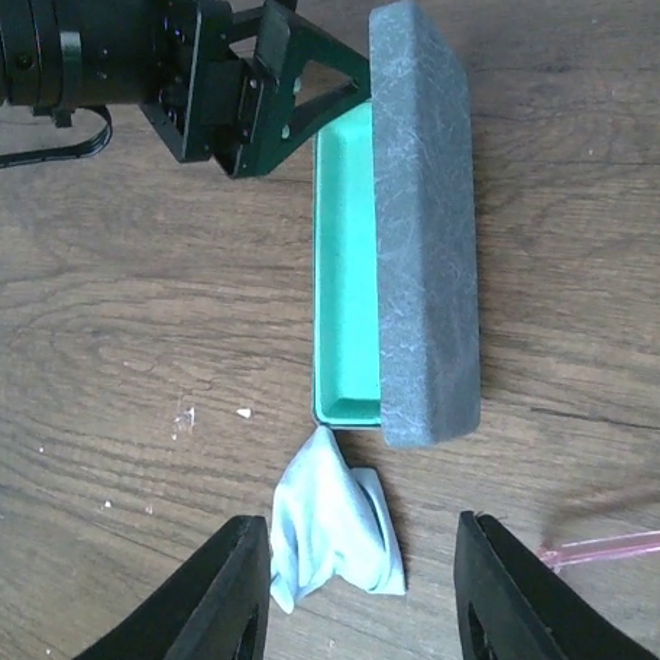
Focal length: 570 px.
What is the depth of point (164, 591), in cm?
6.6
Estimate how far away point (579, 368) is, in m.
0.246
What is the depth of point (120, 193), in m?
0.363
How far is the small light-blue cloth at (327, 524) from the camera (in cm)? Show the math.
True size ≈ 7.1 cm
Edge pixels: (313, 434), (336, 574)
Size in pixels = sqrt((336 - 313)^2 + (574 - 434)^2) = 142 px
Distance = focal length * true size / size in pixels = 570 * 7.1 / 142 = 28.5 cm
